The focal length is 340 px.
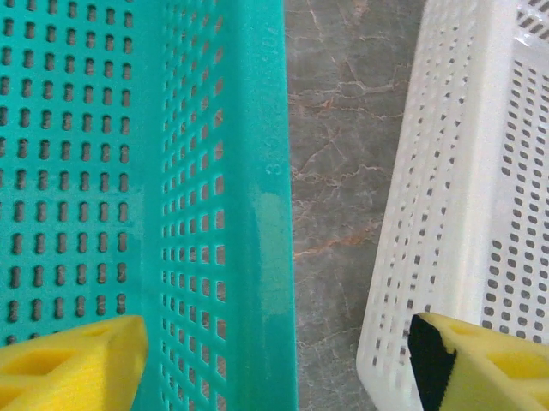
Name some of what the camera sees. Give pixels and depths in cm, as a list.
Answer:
- teal basket [267, 215]: 8.6 cm

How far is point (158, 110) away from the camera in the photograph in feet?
0.58

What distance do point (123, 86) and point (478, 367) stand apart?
0.606 ft

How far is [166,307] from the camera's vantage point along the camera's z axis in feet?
0.50

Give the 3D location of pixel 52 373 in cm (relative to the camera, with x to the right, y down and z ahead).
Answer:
(-4.1, 3.2, 6.3)

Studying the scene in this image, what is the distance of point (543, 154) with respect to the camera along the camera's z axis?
0.26m

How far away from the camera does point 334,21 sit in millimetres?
223

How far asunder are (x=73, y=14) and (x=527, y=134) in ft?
1.05

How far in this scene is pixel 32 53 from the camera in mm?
165

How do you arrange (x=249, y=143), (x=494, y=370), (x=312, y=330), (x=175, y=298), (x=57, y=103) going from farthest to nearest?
(x=312, y=330) → (x=57, y=103) → (x=175, y=298) → (x=249, y=143) → (x=494, y=370)

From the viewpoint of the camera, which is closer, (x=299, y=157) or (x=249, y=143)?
(x=249, y=143)

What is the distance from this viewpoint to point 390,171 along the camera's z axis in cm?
21.9

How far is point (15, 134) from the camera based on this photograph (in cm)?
15.7

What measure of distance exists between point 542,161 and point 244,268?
285 mm

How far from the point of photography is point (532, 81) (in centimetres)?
26.8

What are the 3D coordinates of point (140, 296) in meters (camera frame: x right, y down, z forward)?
(-0.064, 0.044, 0.165)

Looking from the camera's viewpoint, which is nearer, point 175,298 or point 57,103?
point 175,298

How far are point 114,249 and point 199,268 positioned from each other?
70 mm
